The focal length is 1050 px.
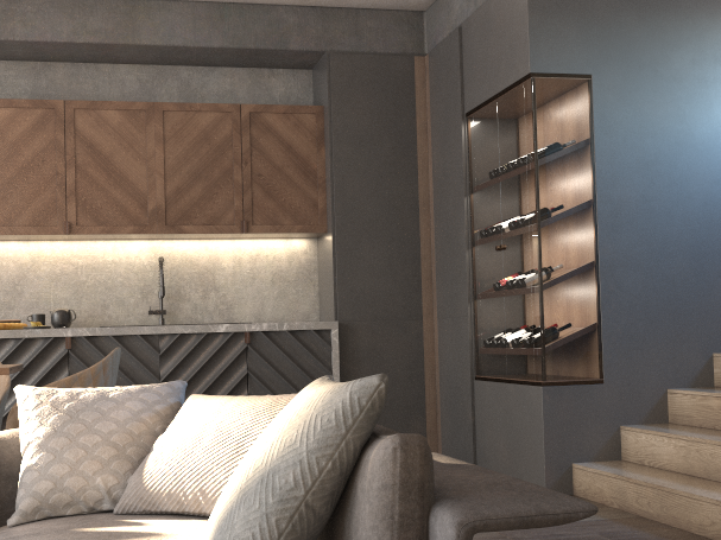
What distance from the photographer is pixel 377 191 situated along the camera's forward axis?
701 centimetres

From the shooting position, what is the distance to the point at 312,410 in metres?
1.90

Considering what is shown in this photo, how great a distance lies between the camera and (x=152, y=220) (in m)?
6.80

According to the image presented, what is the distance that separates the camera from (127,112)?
22.4 feet

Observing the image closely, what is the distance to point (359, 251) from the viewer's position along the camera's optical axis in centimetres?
696

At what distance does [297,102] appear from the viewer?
7.44m

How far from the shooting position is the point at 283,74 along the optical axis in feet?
24.4

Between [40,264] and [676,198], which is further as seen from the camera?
[40,264]

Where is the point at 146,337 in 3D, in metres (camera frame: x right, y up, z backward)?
(-1.33, -0.42, -6.52)

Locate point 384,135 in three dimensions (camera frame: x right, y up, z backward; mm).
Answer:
(158, 897, -7050)

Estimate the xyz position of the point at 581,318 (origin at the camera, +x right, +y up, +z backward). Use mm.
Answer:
(1149, -254, -5465)

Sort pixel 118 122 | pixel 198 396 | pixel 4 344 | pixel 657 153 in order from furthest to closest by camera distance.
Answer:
pixel 118 122, pixel 4 344, pixel 657 153, pixel 198 396

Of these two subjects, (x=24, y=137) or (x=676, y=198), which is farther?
(x=24, y=137)

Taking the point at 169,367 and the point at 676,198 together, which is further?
the point at 169,367

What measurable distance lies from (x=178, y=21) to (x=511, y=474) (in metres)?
3.53

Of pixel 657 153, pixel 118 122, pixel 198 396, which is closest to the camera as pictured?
pixel 198 396

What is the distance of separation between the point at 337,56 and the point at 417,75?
22.0 inches

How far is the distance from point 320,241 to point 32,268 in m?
1.94

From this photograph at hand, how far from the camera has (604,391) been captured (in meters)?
5.47

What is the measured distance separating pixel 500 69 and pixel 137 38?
2.39 meters

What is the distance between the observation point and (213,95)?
24.0 ft

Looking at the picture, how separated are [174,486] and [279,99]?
16.3 feet

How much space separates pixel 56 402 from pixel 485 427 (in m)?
3.57
